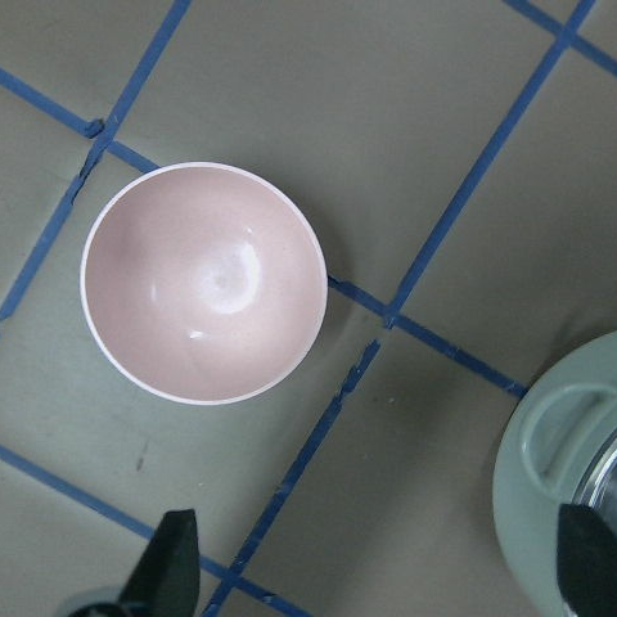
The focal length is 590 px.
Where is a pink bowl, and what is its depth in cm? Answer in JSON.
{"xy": [205, 273], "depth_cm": 44.5}
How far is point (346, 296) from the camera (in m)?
0.455
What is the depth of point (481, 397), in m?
0.465
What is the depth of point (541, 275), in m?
0.454
